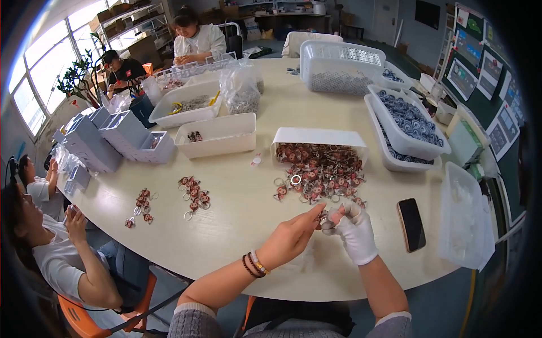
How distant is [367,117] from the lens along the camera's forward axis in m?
0.573

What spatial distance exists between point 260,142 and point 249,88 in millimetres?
232

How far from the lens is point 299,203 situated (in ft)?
1.368

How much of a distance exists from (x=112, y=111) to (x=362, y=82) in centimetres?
123.3

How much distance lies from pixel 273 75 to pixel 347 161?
608 mm

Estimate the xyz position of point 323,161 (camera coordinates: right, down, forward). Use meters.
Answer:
(0.158, -0.012, 0.449)

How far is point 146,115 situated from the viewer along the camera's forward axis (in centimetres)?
62.5

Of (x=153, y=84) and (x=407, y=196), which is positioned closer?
(x=407, y=196)

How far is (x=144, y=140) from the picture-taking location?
19.97 inches

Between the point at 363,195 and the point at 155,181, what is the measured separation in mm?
632

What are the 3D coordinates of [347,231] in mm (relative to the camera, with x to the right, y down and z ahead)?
(137, 109, 251)

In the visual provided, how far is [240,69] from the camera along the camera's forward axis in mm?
554

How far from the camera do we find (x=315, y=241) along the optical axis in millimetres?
350

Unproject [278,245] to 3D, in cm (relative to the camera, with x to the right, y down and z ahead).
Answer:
(2.2, 13.0, 26.1)

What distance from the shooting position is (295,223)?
26.7 cm

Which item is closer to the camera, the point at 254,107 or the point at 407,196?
the point at 407,196

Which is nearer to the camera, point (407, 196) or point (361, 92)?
point (407, 196)

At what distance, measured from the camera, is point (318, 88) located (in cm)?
66.4

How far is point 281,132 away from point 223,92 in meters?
0.311

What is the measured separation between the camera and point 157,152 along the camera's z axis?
0.494 m

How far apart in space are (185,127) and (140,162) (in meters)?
0.247
